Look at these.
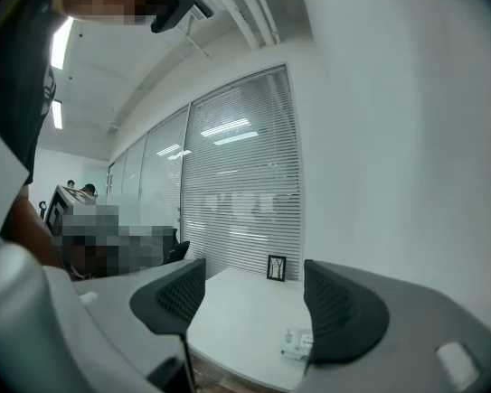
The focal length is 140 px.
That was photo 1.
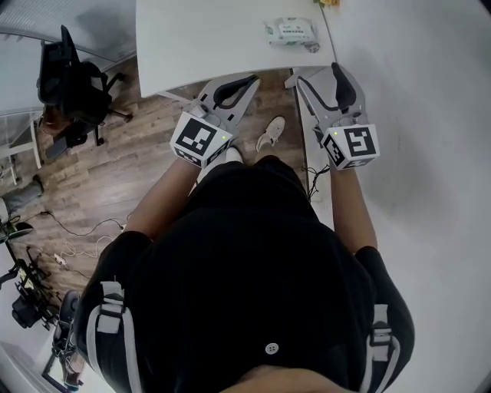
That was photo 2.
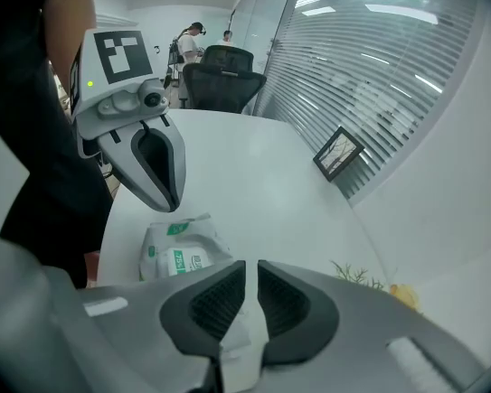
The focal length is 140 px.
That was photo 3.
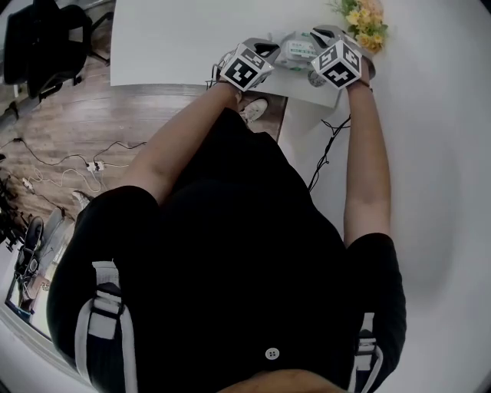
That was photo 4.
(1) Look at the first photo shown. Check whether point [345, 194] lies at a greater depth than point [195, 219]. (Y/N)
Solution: N.
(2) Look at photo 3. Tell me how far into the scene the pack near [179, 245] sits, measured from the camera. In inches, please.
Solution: 7.0 inches.
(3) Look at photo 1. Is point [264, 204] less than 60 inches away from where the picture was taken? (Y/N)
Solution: Y.
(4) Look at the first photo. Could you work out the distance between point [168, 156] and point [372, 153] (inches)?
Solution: Roughly 75.2 inches.
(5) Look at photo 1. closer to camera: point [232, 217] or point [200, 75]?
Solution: Going with point [232, 217].
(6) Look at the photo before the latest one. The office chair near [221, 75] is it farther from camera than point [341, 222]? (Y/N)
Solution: Y.
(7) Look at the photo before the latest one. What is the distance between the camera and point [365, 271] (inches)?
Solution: Its depth is about 9.7 inches.
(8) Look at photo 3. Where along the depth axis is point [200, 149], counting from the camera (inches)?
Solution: The camera is 14.6 inches from point [200, 149].
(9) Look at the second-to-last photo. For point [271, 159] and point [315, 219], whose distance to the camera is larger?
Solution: It's point [271, 159].
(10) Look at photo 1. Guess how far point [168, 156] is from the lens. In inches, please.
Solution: Looks like 59.2 inches.
